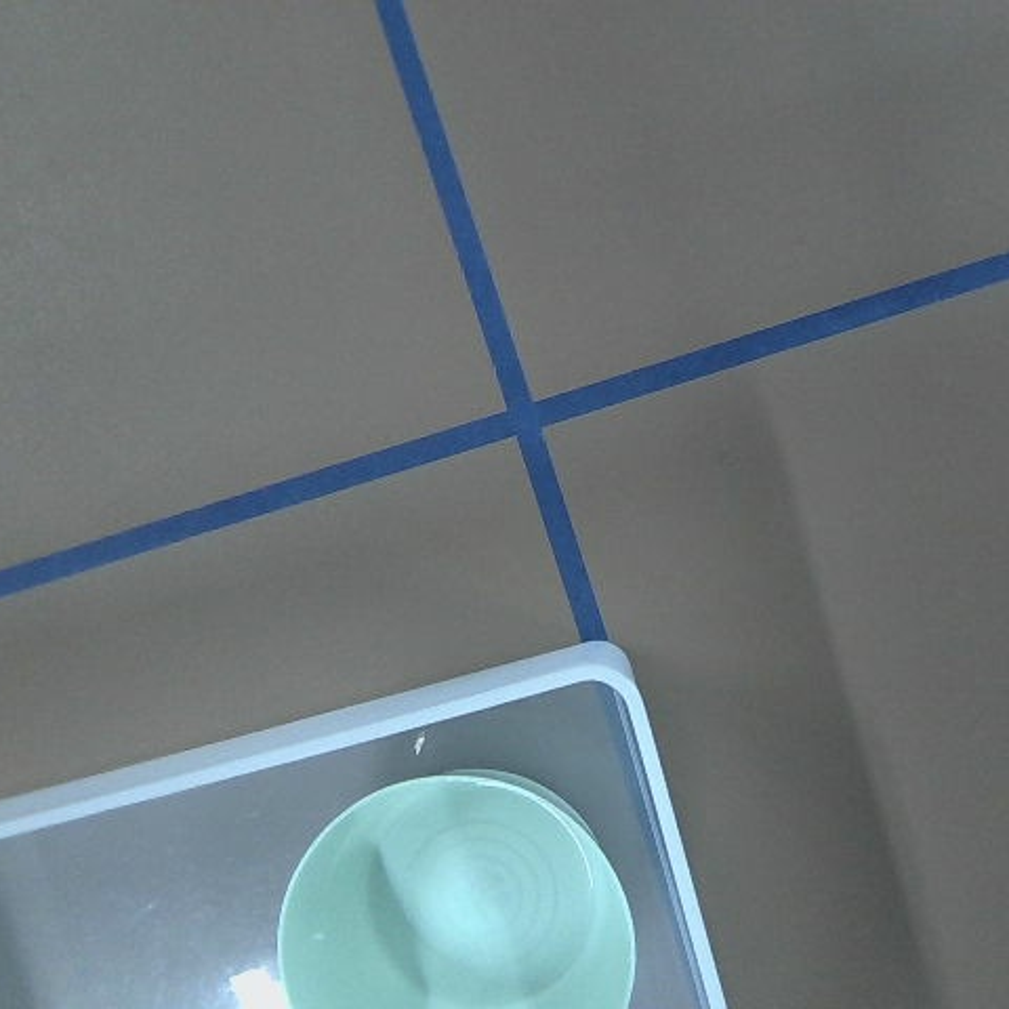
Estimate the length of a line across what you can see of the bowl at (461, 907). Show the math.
True span ≈ 12.2 cm
Edges: (289, 889), (623, 889)
Apparent span = 623 − 289 = 334 px
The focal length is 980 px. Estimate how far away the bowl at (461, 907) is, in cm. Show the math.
Distance from the camera = focal length × true span / apparent span = 980 × 12.2 / 334 = 35.8 cm
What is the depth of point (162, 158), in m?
0.362
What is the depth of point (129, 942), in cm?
37.3
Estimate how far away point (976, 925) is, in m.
0.369
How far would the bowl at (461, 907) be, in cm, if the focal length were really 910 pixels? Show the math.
Distance from the camera = focal length × true span / apparent span = 910 × 12.2 / 334 = 33.2 cm
